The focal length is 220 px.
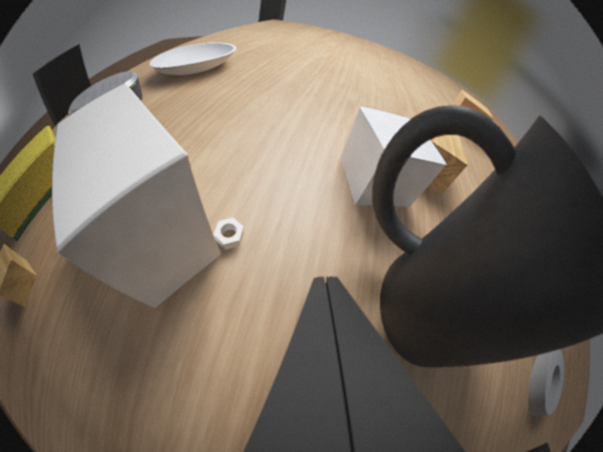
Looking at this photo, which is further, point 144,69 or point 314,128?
point 144,69

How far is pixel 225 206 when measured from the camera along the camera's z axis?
11.6 cm

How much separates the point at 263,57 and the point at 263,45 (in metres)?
0.098

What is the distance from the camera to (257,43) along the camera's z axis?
0.316 meters

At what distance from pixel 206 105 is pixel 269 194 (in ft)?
0.404

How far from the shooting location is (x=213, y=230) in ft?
0.352

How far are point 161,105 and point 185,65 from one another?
0.062m

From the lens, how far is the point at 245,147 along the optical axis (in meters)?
0.143

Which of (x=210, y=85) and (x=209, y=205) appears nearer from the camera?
(x=209, y=205)

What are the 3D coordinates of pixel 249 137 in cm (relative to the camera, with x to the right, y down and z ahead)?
(-3.9, -6.5, 14.9)

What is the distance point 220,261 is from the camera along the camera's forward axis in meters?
0.100

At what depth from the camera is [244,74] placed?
0.215 m

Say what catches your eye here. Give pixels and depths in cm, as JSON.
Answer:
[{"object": "nut", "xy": [226, 227], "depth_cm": 10.6}, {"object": "mug", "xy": [494, 250], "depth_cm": 4.1}, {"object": "bowl", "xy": [192, 56], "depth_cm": 23.0}, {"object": "cube", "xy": [369, 150], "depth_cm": 11.0}, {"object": "box", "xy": [128, 200], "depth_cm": 4.1}]

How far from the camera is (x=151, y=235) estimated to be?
2.16 inches

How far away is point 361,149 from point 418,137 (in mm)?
63

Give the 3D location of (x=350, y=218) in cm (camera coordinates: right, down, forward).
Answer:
(2.9, -0.4, 12.6)

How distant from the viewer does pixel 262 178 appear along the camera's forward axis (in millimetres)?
130

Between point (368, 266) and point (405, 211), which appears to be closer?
point (368, 266)
